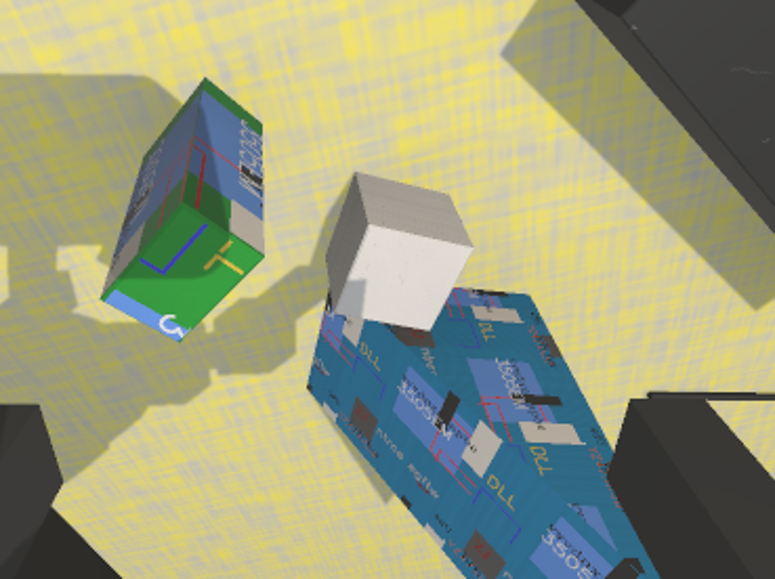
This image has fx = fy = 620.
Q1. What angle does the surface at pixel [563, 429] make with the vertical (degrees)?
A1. 0 deg

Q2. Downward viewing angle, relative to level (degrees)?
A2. 51 deg

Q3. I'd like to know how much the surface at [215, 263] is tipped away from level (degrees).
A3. 0 deg

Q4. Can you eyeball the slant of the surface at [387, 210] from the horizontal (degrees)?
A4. 90 deg

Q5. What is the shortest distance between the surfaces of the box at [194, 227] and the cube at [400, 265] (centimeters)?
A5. 3.3cm

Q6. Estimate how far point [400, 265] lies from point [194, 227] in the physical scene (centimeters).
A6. 7.6cm

